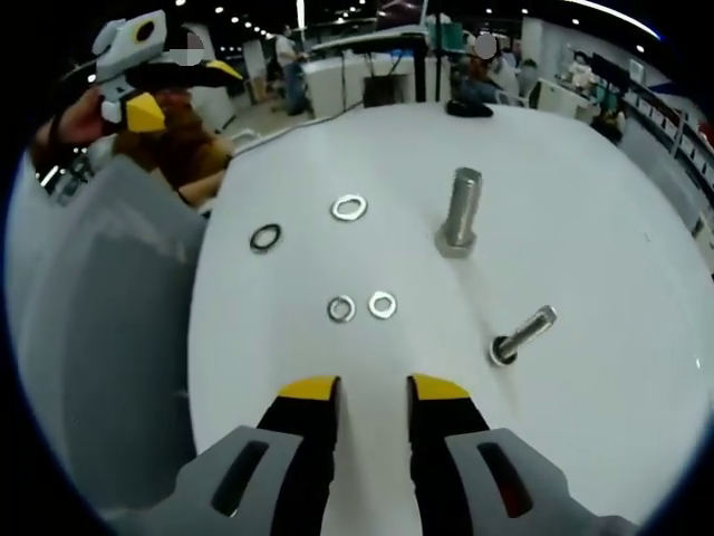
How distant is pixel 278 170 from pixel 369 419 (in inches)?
12.06

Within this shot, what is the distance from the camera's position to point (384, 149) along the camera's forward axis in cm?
28.7

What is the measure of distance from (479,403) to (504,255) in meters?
0.12

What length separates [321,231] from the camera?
0.673ft

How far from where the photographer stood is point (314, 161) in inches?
11.32

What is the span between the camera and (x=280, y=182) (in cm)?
26.7

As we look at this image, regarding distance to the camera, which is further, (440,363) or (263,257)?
(263,257)

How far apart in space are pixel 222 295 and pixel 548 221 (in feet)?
1.05

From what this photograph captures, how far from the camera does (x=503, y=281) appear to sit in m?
0.16

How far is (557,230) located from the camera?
0.586 feet

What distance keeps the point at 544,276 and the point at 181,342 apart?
0.33 m

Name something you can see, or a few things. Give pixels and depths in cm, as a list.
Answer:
- small washers [343,309]: 15.9 cm

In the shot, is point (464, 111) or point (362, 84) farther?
point (362, 84)

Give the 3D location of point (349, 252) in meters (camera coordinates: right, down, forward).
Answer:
(-0.012, -0.016, 0.187)

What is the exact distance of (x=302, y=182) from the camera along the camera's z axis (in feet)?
0.85

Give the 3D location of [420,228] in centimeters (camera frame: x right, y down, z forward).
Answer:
(4.7, -3.8, 19.5)

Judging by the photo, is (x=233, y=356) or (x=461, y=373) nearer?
(x=461, y=373)

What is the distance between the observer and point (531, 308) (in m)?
0.14
